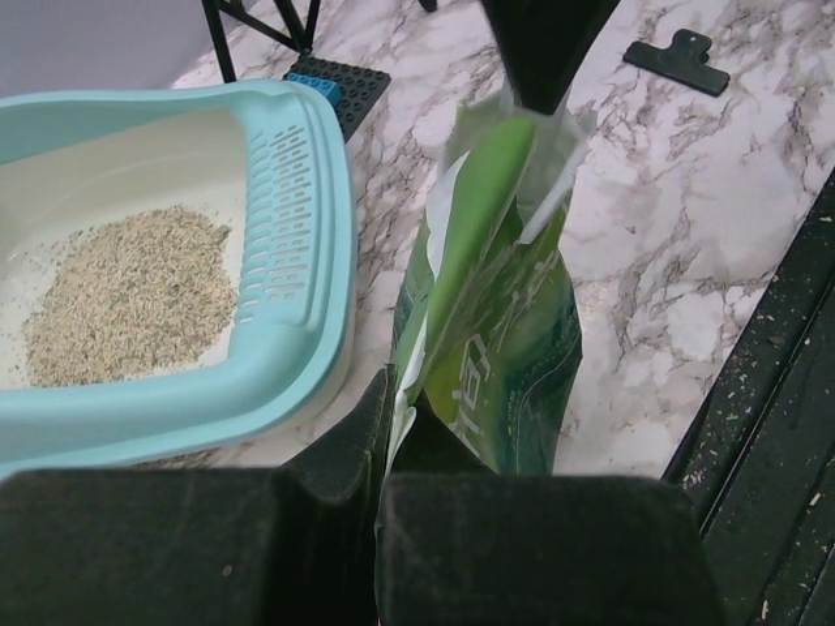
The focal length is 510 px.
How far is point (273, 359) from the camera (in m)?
0.317
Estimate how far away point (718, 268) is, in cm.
39.7
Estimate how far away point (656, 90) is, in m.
0.484
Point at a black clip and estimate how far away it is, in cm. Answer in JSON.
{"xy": [683, 61], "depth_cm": 47.9}
